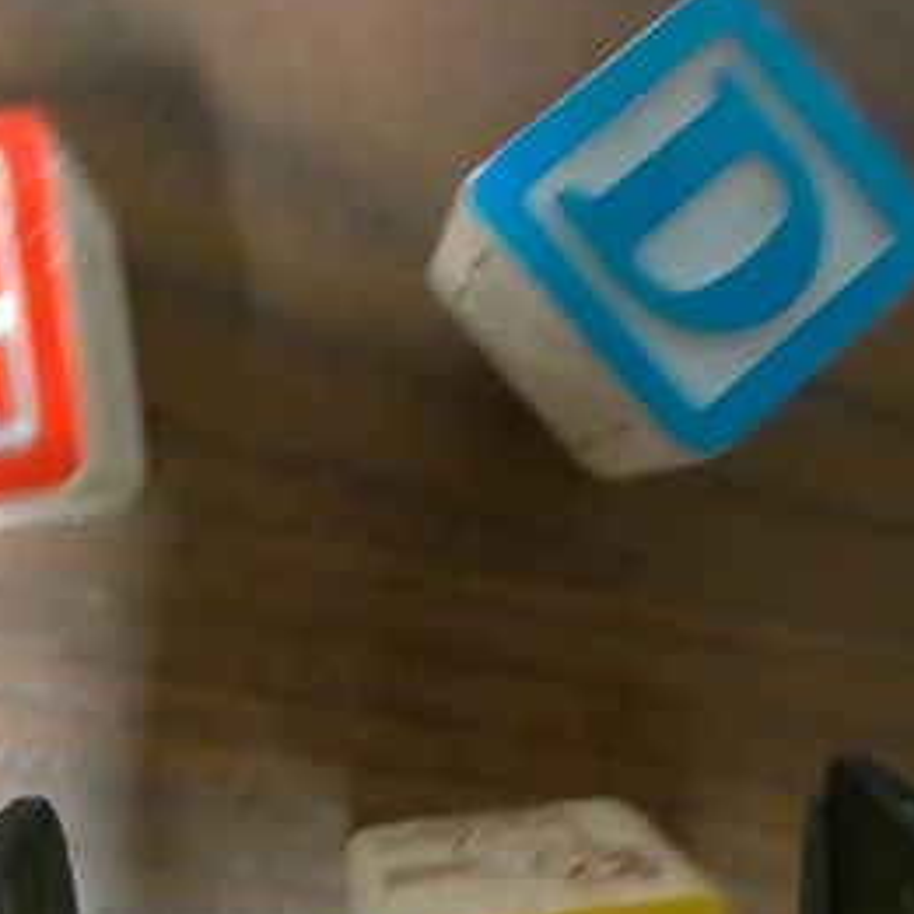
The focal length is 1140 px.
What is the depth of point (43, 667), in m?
0.115
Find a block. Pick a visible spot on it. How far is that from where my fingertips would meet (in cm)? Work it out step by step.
Where the fingertips would meet: pixel (410, 885), depth ≈ 9.5 cm
Block: pixel (691, 229), depth ≈ 9.1 cm
Ahead = object depth - fingertip depth = 9.1 - 9.5 = -0.4 cm
Right of the fingertips ≈ 2.3 cm
Down from the fingertips ≈ -5.4 cm
Distance = √(ahead² + right² + down²) = √((-0.4)² + 2.3² + (-5.4)²) = 5.9 cm
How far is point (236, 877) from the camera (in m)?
0.115
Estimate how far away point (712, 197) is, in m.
0.092
